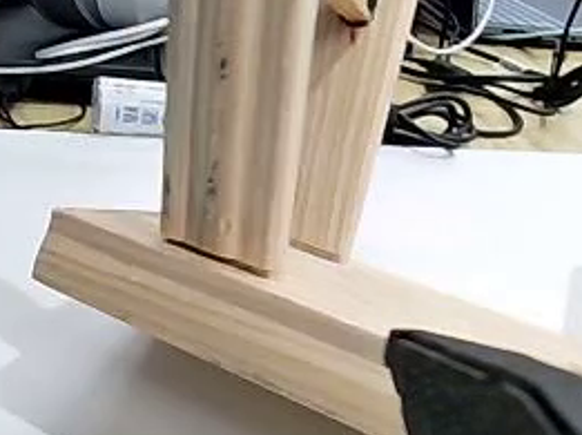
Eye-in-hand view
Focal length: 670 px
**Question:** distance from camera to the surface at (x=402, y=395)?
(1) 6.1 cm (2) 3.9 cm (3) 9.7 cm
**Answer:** (3)

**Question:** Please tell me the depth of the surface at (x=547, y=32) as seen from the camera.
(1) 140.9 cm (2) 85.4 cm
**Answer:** (2)

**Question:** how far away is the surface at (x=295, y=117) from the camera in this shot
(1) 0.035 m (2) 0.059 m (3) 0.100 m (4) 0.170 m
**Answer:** (4)

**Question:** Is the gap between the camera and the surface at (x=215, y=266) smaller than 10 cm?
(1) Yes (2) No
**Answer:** (2)

